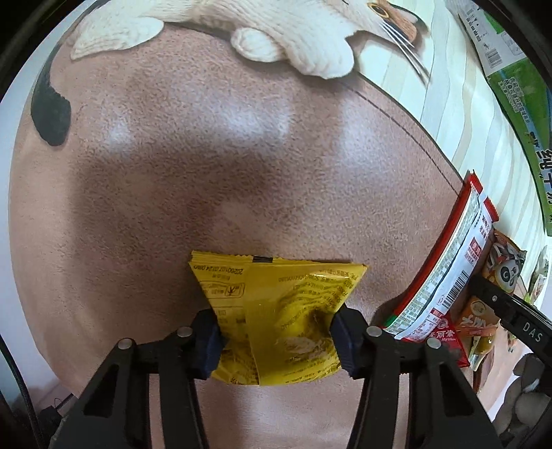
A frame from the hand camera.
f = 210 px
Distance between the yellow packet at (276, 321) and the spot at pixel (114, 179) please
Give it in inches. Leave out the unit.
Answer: 3.8
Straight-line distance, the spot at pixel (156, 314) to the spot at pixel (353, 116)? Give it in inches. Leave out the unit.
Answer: 5.6
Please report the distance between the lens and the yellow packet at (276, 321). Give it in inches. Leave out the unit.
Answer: 3.2
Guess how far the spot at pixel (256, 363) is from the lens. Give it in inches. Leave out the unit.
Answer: 3.3
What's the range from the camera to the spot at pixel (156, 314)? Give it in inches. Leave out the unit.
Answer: 3.9
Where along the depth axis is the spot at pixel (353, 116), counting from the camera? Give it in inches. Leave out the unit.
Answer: 3.2
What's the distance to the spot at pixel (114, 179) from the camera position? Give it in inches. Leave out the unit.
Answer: 2.9
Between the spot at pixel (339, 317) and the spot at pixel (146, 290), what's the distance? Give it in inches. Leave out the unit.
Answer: 3.8
